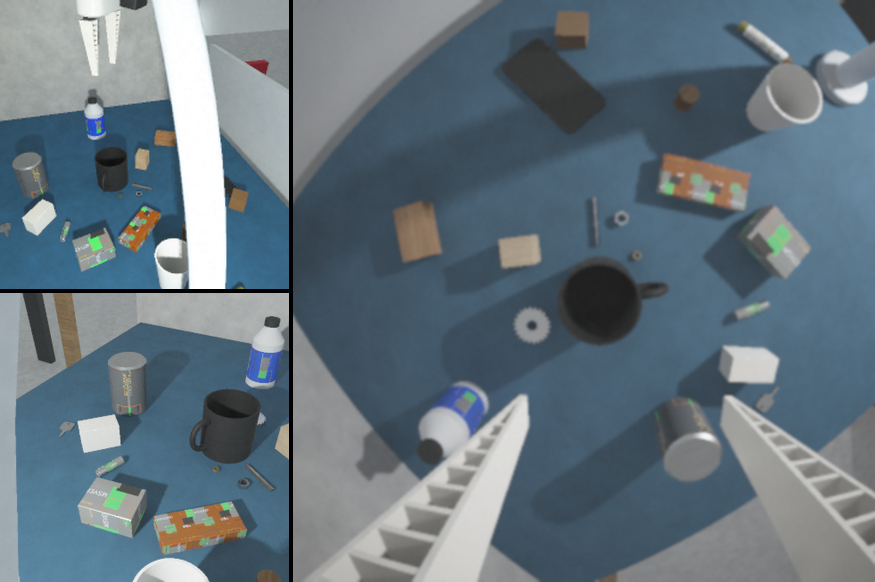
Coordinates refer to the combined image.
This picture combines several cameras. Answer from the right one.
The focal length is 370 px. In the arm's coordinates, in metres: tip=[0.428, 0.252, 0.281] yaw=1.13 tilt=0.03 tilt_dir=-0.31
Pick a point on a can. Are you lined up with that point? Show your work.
Can: at (686, 440)
Spot straight below the gripper: (609, 284)
Offset right in the image ≈ 0.091 m
Offset up in the image ≈ -0.167 m
Image right, in the arm's axes = (cos(yaw), sin(yaw)) = (cos(1.13), sin(1.13)) = (0.427, 0.904)
Image up, in the arm's axes = (-sin(yaw), cos(yaw)) = (-0.904, 0.427)
Move = offset right * image right + offset up * image up = 0.091 * (0.427, 0.904) + (-0.167) * (-0.904, 0.427) = (0.190, 0.011) m
New position = tip + move = (0.428, 0.252) + (0.190, 0.011) = (0.618, 0.263) m
Distance to move = sqrt(0.190^2 + 0.011^2) = 0.190 m
Lined up (within 0.02 m)? 0.190 >= 0.02, so no
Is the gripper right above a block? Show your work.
Block: at (519, 251)
Spot straight below the gripper: (609, 284)
Offset right in the image ≈ -0.106 m
Offset up in the image ≈ 0.044 m
Image right, in the arm's axes = (cos(yaw), sin(yaw)) = (cos(1.13), sin(1.13)) = (0.427, 0.904)
Image up, in the arm's axes = (-sin(yaw), cos(yaw)) = (-0.904, 0.427)
Move = offset right * image right + offset up * image up = -0.106 * (0.427, 0.904) + 0.044 * (-0.904, 0.427) = (-0.085, -0.077) m
New position = tip + move = (0.428, 0.252) + (-0.085, -0.077) = (0.343, 0.175) m
Distance to move = sqrt((-0.085)^2 + (-0.077)^2) = 0.115 m
Lined up (within 0.02 m)? 0.115 >= 0.02, so no
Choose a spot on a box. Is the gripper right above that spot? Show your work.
Box: at (703, 183)
Spot straight below the gripper: (609, 284)
Offset right in the image ≈ 0.116 m
Offset up in the image ≈ 0.132 m
Image right, in the arm's axes = (cos(yaw), sin(yaw)) = (cos(1.13), sin(1.13)) = (0.427, 0.904)
Image up, in the arm's axes = (-sin(yaw), cos(yaw)) = (-0.904, 0.427)
Move = offset right * image right + offset up * image up = 0.116 * (0.427, 0.904) + 0.132 * (-0.904, 0.427) = (-0.070, 0.161) m
New position = tip + move = (0.428, 0.252) + (-0.070, 0.161) = (0.358, 0.413) m
Distance to move = sqrt((-0.070)^2 + 0.161^2) = 0.176 m
Lined up (within 0.02 m)? 0.176 >= 0.02, so no
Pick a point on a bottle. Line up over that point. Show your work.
Bottle: at (452, 421)
Spot straight below the gripper: (609, 284)
Offset right in the image ≈ -0.188 m
Offset up in the image ≈ -0.154 m
Image right, in the arm's axes = (cos(yaw), sin(yaw)) = (cos(1.13), sin(1.13)) = (0.427, 0.904)
Image up, in the arm's axes = (-sin(yaw), cos(yaw)) = (-0.904, 0.427)
Move = offset right * image right + offset up * image up = -0.188 * (0.427, 0.904) + (-0.154) * (-0.904, 0.427) = (0.059, -0.236) m
New position = tip + move = (0.428, 0.252) + (0.059, -0.236) = (0.487, 0.016) m
Distance to move = sqrt(0.059^2 + (-0.236)^2) = 0.243 m
Lined up already (within 0.02 m)? 0.243 >= 0.02, so no
